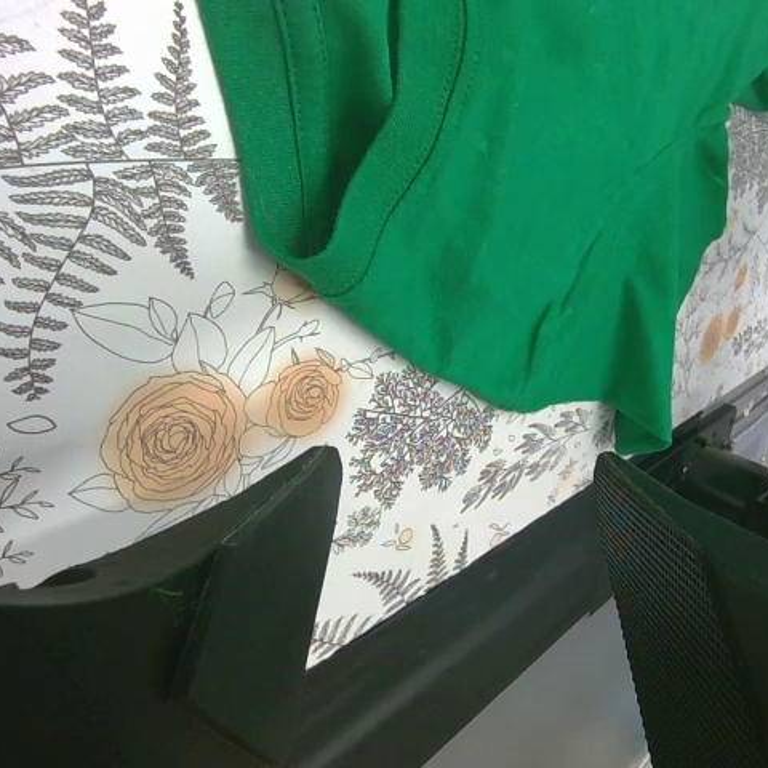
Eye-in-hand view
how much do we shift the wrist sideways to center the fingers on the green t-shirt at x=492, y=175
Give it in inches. right by 0.3 in
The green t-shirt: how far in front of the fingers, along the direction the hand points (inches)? 3.8 in
